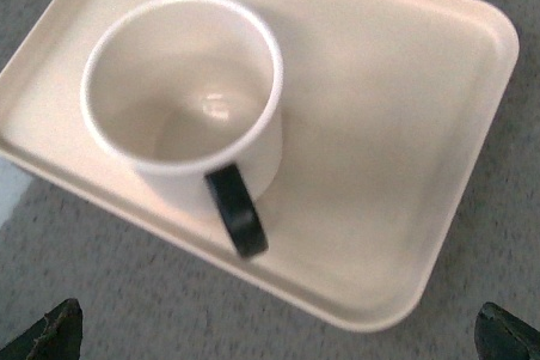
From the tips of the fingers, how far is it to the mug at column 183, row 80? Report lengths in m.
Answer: 0.215
